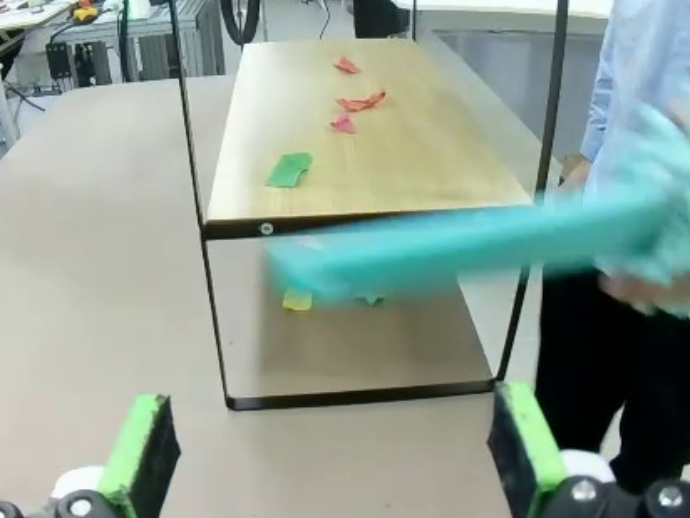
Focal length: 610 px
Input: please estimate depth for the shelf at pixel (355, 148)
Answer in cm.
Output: It's roughly 39.2 cm from the lens.
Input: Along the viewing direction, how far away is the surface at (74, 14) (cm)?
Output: Looks like 206.5 cm.
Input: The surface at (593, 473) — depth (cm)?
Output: Somewhere near 10.5 cm.
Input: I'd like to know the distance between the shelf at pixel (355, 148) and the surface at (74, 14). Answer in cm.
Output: That's roughly 215.3 cm.
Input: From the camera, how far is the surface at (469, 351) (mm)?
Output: About 460 mm.
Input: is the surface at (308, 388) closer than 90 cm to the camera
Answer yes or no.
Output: yes
